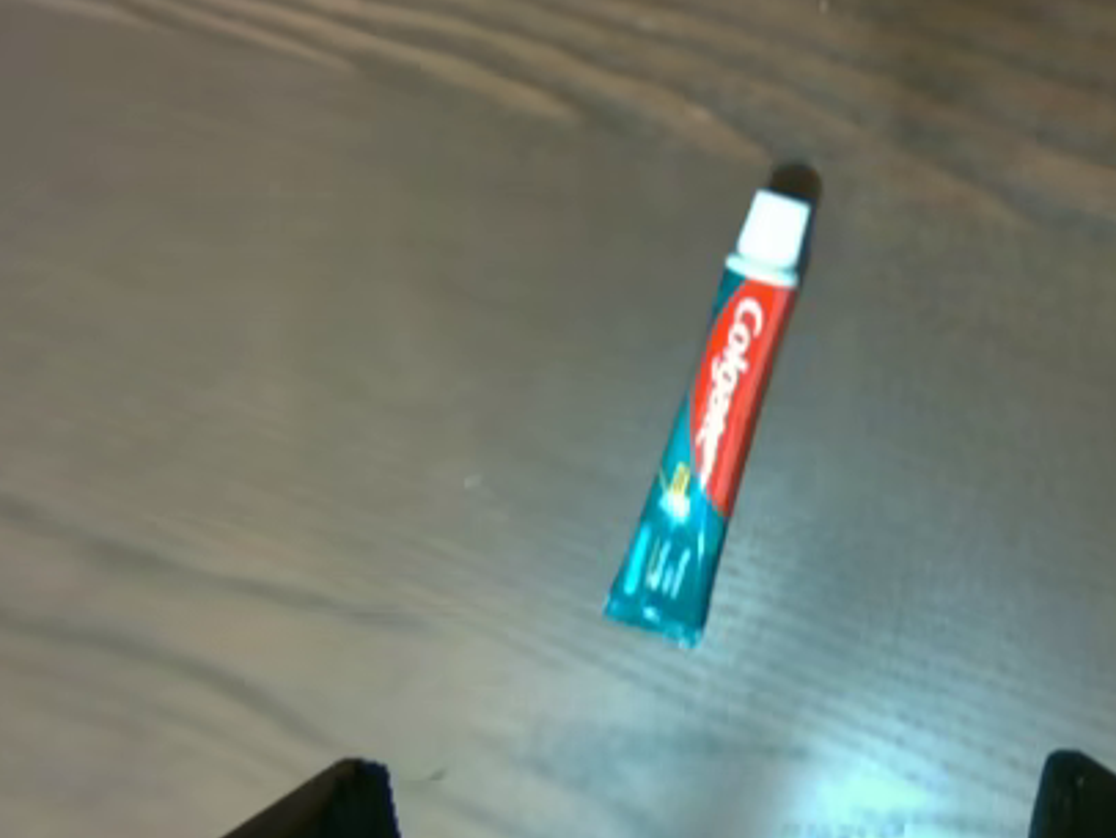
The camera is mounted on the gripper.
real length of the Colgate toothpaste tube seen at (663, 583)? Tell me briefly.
A ruler laid along the Colgate toothpaste tube seen at (663, 583) would read about 14.0cm.
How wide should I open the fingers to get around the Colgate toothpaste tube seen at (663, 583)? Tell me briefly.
The Colgate toothpaste tube seen at (663, 583) is approximately 2.3cm in width.
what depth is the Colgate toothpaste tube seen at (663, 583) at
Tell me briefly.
The estimated depth of the Colgate toothpaste tube seen at (663, 583) from the camera is 28.8cm.
